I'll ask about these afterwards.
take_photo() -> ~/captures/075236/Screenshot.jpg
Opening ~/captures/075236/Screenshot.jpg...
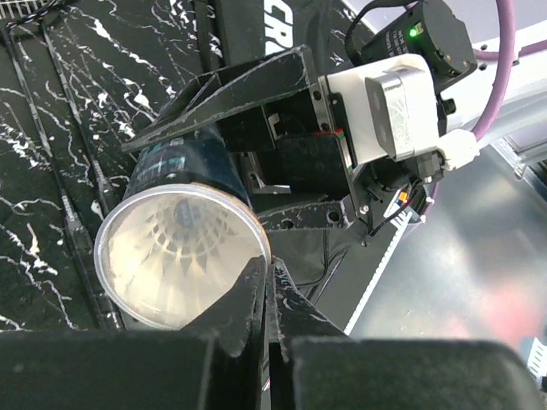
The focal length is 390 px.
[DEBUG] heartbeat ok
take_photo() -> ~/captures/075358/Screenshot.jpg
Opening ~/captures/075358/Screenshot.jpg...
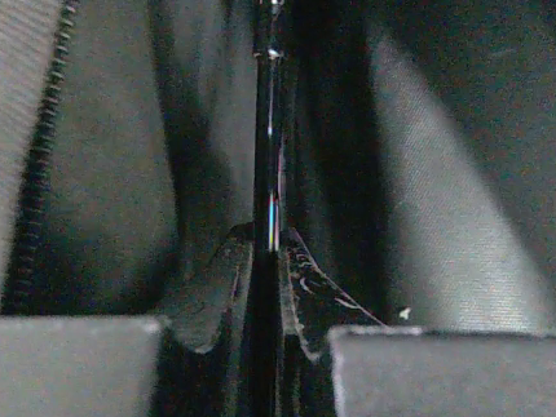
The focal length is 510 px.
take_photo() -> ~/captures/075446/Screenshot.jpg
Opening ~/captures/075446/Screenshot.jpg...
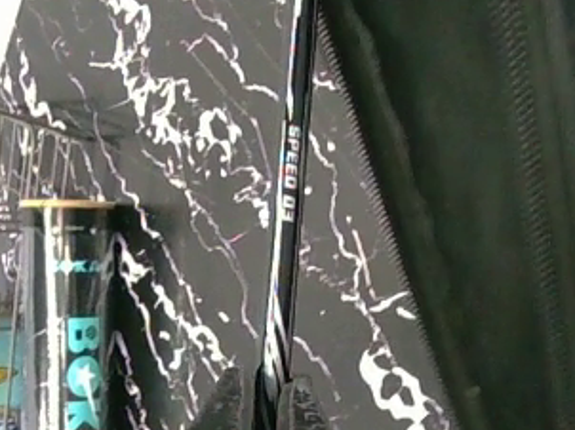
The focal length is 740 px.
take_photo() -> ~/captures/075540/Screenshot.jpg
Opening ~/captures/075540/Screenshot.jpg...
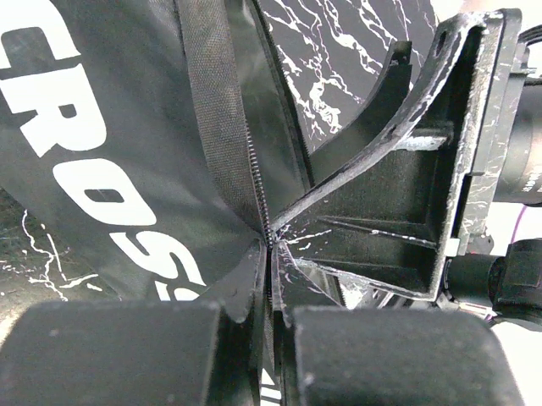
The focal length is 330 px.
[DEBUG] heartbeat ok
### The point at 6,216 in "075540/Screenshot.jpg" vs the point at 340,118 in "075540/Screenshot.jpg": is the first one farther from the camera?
nope

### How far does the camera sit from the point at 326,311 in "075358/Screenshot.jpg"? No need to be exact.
3 in

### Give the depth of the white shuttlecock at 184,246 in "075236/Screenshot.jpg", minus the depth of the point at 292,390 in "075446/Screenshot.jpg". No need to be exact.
2 in

